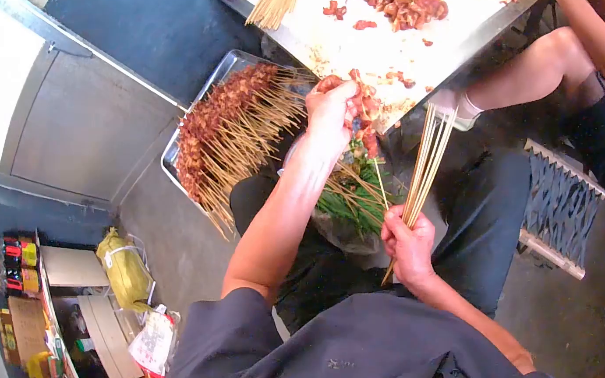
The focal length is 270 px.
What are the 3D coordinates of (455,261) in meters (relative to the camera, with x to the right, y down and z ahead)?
(0.251, 0.123, 0.384)

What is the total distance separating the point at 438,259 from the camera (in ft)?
1.340

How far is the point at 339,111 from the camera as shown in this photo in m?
0.341

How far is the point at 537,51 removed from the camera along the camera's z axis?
32.1 cm

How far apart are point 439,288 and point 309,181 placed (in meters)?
0.236

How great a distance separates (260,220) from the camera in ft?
1.187

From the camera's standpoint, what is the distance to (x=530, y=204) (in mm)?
448

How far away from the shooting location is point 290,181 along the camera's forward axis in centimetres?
35.6

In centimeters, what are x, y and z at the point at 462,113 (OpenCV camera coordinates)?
(43.4, -21.2, 62.2)

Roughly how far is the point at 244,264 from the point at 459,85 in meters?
0.653

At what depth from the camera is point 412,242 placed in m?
0.350

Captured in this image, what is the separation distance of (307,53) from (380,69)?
0.143 meters

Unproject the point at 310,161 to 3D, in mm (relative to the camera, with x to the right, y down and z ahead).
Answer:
(10, -36, 353)

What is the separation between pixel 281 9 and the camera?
497 millimetres

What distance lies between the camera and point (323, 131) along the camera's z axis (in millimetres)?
346
